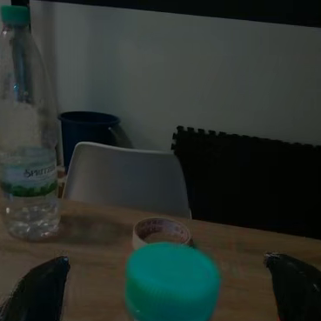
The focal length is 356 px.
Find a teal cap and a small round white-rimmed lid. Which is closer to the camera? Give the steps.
Teal cap: at (16, 15), depth: about 36.7 cm
Small round white-rimmed lid: at (162, 231), depth: about 54.1 cm
Compare the depths: 36.7 < 54.1
Answer: teal cap
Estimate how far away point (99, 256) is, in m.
0.468
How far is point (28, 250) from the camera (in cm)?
46.7
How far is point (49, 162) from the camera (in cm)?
45.2
